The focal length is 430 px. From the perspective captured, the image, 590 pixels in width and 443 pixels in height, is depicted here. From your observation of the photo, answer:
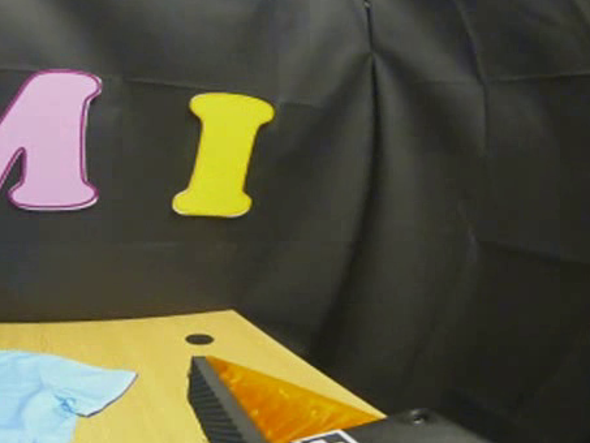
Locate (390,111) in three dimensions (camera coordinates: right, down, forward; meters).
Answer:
(0.260, -0.288, 0.999)

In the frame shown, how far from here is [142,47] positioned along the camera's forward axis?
65.6 centimetres

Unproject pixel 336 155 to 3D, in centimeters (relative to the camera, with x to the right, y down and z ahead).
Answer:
(10.7, -16.9, 98.9)

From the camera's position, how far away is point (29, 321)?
26.43 inches

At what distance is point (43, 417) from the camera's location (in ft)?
1.497

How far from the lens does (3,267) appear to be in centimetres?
60.7

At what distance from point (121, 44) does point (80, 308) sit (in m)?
0.587

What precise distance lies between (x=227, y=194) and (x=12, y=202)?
0.425 m

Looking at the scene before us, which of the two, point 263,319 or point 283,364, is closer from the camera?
point 283,364

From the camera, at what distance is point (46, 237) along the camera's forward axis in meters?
0.644

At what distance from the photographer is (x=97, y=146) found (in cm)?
65.5

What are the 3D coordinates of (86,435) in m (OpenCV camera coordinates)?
(-0.242, 0.344, 0.452)

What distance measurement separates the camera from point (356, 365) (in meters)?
1.041

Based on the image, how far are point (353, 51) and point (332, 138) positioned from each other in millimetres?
255

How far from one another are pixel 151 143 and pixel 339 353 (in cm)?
77.0

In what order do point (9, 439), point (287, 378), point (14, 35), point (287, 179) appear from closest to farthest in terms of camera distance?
point (9, 439) < point (14, 35) < point (287, 378) < point (287, 179)

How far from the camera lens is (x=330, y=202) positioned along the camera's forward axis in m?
1.010

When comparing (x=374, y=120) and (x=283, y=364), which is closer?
(x=283, y=364)

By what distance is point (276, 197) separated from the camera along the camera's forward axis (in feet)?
3.029

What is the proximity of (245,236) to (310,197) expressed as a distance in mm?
189

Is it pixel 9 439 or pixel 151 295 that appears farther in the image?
pixel 151 295

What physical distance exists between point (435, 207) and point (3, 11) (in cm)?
99.0

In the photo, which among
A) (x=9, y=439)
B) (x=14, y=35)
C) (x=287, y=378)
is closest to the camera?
(x=9, y=439)
